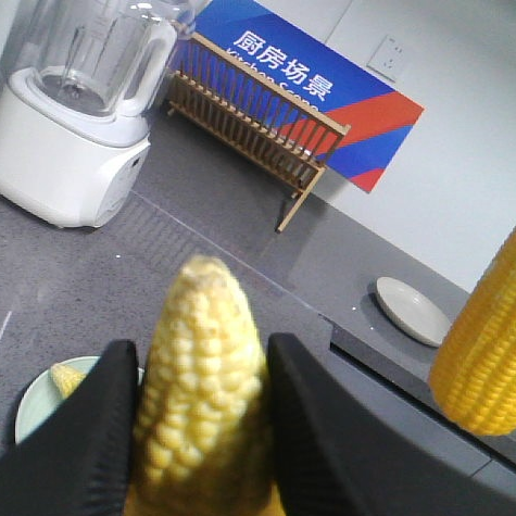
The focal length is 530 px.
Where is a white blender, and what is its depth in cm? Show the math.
Position in the image: (64, 147)
Edges: (13, 72), (149, 123)
Span in the image = √((149 - 13)² + (123 - 72)²) = 145 px
Actual span ≈ 20.9 cm
Depth = focal length · actual span / span in the image = 530 · 20.9 / 145 = 76.4 cm
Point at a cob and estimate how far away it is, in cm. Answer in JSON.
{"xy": [496, 366], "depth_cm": 26.7}
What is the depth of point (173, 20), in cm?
74.8
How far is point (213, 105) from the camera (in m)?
1.306
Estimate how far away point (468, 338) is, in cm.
27.8
